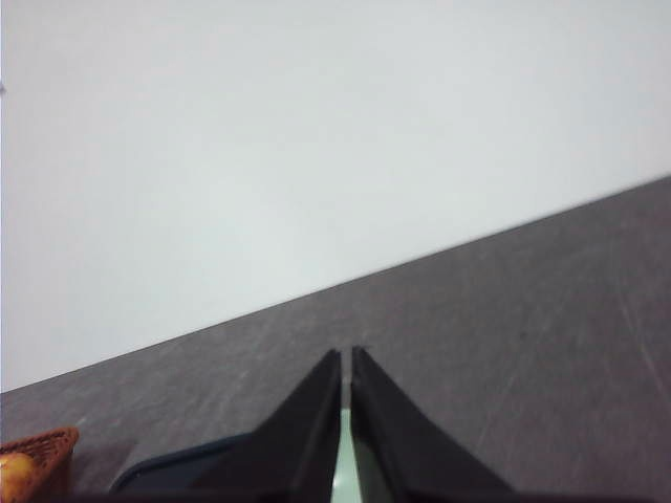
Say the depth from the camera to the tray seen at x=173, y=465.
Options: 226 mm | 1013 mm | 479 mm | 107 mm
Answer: 479 mm
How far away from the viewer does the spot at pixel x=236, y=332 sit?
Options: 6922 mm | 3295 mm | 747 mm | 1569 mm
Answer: 747 mm
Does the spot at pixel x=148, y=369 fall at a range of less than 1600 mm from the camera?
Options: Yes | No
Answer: Yes
